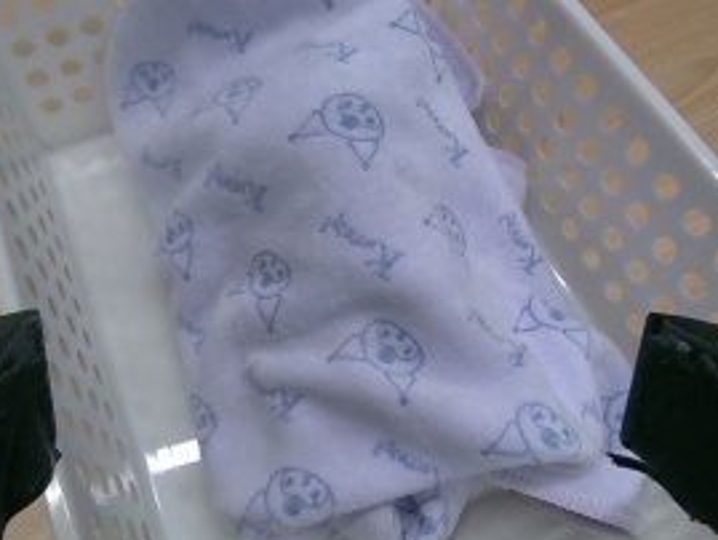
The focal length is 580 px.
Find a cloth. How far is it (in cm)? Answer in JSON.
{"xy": [404, 378], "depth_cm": 17.6}
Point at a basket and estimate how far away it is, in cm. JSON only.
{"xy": [660, 239], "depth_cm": 19.5}
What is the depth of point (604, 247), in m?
0.22
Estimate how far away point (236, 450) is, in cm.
19.4
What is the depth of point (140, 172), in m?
0.25
